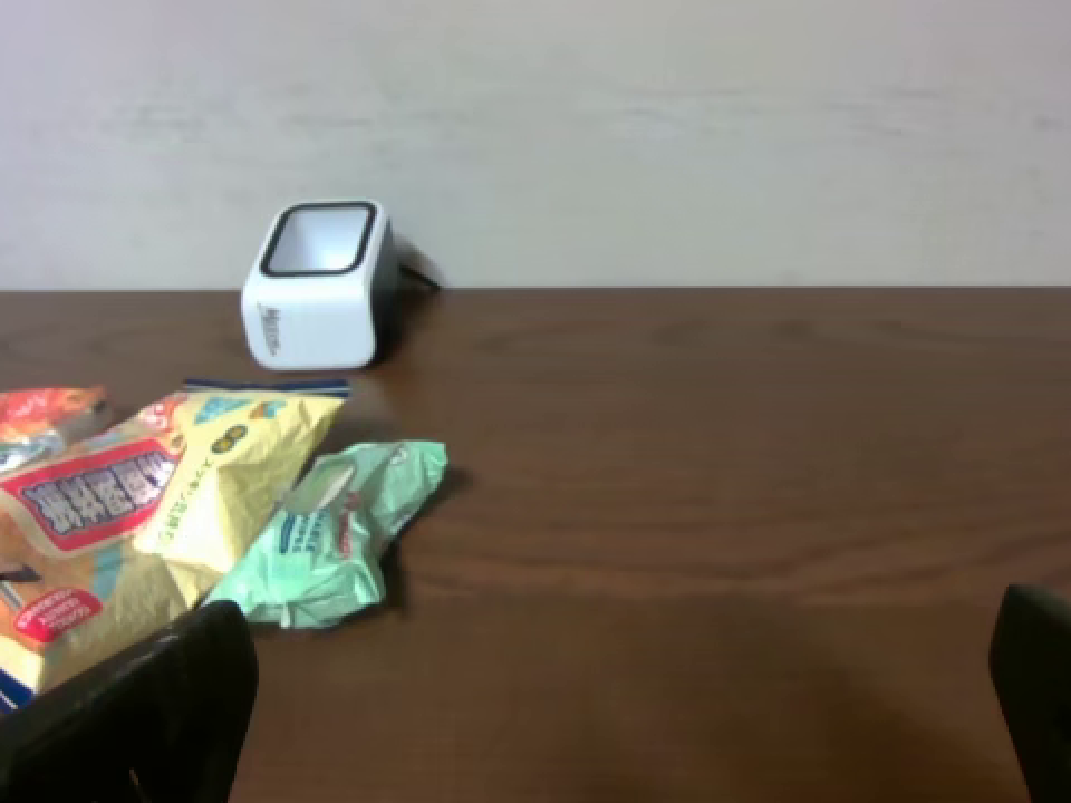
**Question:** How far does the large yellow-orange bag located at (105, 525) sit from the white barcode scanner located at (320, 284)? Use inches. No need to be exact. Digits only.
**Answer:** 8

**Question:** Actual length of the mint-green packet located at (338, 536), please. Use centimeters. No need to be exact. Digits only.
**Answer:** 11

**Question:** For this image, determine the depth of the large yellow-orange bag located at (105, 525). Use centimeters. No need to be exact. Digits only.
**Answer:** 33

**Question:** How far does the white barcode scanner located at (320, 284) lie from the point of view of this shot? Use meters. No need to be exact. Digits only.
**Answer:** 0.48

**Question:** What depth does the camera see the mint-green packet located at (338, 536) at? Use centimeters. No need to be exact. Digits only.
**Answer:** 31

